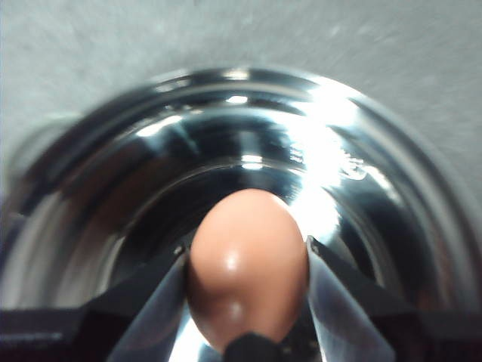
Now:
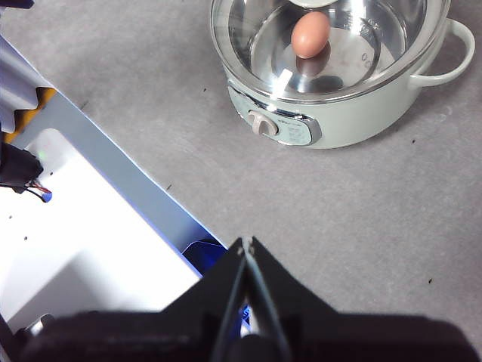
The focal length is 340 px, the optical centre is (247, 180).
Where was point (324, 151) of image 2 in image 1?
out of view
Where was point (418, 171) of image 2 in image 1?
out of view
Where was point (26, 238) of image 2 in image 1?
out of view
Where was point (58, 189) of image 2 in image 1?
out of view
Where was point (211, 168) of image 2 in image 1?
out of view
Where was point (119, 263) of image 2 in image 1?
out of view
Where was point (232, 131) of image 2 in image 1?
out of view
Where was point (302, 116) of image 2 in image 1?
out of view
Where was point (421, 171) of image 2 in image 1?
out of view
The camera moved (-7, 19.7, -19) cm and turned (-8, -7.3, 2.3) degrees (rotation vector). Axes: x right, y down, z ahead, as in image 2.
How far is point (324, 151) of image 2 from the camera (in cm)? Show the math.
Match in image 1: out of view, so can't triangulate
Depth by eye ≈ 44.9 cm
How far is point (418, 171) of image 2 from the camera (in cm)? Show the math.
Match in image 1: out of view, so can't triangulate
Depth by eye ≈ 41.3 cm
